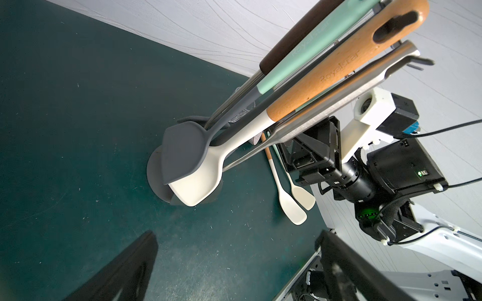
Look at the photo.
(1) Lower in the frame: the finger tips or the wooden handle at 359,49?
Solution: the finger tips
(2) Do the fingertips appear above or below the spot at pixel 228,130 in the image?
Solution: below
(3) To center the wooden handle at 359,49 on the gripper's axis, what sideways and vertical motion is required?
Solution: right 86 millimetres / up 91 millimetres
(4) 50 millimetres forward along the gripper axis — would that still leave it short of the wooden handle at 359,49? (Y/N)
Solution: Y
